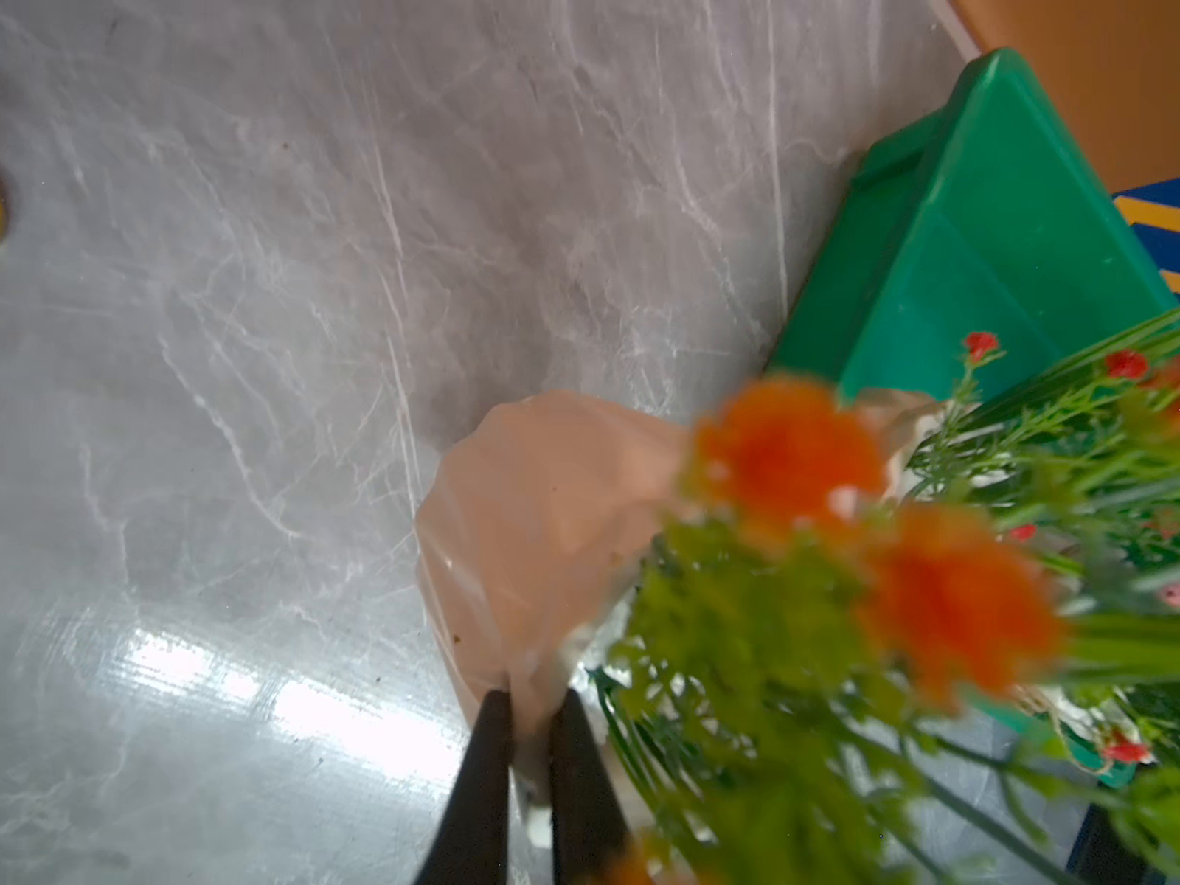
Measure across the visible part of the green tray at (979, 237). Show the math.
Real size ~ 17.8 cm
Edge pixels: (780, 370), (1092, 171)
Size in the image = sqrt((1092 - 780)**2 + (370 - 171)**2) = 370 px
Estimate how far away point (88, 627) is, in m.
0.18
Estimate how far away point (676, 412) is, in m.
0.25
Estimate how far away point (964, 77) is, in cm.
22.0
